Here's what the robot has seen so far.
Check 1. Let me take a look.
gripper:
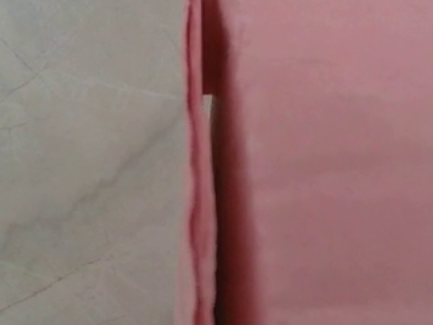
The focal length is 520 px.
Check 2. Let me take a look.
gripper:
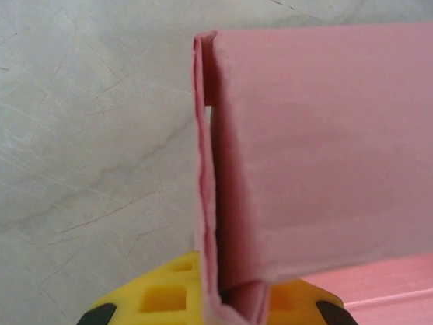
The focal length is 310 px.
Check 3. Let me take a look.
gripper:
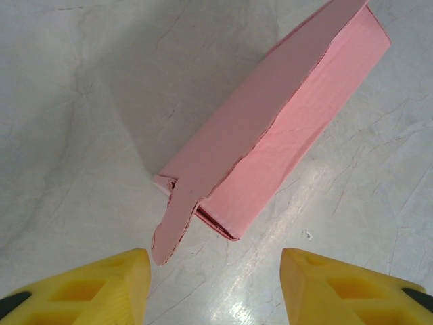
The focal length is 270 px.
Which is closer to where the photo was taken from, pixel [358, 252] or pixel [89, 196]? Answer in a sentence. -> Pixel [89, 196] is closest.
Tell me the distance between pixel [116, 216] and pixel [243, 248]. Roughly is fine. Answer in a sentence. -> They're about 11 cm apart.
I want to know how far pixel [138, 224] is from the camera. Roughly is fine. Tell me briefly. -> 21 cm.
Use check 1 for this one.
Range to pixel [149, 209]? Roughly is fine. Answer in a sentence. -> It's roughly 15 cm from the lens.
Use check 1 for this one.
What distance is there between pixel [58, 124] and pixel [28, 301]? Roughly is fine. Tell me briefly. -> Looks like 5 cm.
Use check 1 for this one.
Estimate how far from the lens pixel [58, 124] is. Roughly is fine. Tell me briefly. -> Around 15 cm.
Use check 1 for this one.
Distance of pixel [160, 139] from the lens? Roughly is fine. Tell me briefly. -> Looks like 15 cm.
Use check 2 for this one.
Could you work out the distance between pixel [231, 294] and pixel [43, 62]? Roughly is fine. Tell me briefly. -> About 14 cm apart.
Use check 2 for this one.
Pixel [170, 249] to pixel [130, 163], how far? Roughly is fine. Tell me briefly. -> Estimated: 4 cm.
